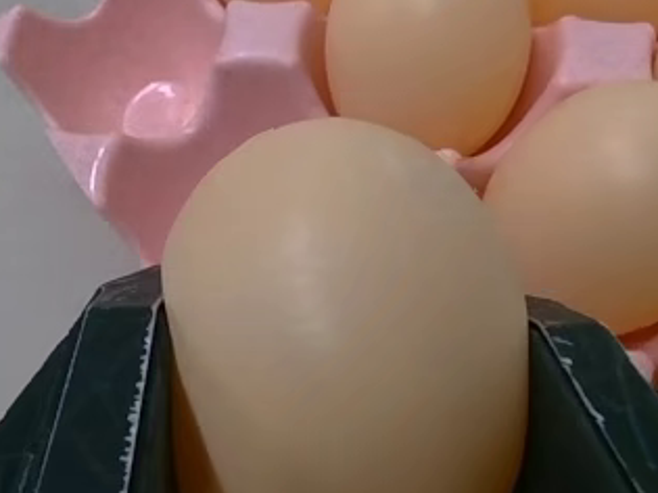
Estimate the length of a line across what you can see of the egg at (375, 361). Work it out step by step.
Physical size ≈ 3.2 cm
Edge pixels: (180, 380), (527, 347)
Apparent size = √((527 - 180)² + (380 - 347)²) = 349 px
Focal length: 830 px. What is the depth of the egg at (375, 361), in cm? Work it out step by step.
Depth = focal length × physical size / apparent size = 830 × 3.2 / 349 = 7.6 cm
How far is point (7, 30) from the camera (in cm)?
17.9
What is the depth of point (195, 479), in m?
0.078
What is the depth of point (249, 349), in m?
0.072
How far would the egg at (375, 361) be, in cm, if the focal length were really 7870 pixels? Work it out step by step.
Depth = focal length × physical size / apparent size = 7870 × 3.2 / 349 = 72.2 cm
